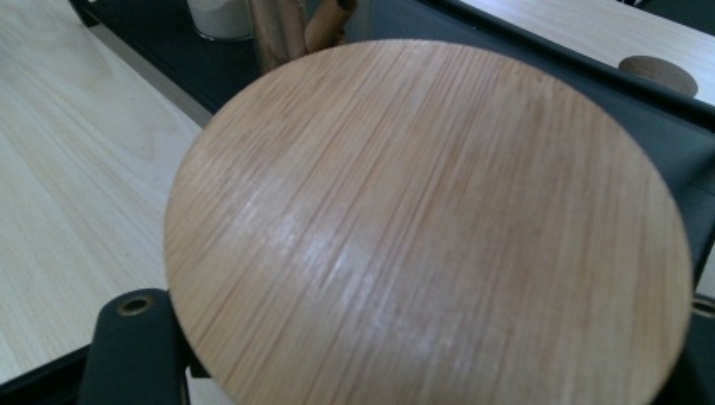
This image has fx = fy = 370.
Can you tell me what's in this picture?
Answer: A round, light-brown wooden disc with a striped grain fills most of the view, with a dark tray, a clear container of brown sticks and part of another container behind it on a pale wood-grain surface.
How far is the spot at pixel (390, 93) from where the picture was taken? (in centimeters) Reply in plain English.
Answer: Approximately 7.9cm.
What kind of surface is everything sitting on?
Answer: A pale wood-grain tabletop
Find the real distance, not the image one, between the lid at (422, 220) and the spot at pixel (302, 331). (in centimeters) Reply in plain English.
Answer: It comes to 2.7cm.
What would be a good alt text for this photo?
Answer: Close-up of a round wooden disc in front of a dark tray holding containers.
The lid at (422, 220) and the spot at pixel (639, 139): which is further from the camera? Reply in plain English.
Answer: The spot at pixel (639, 139) is the more distant one.
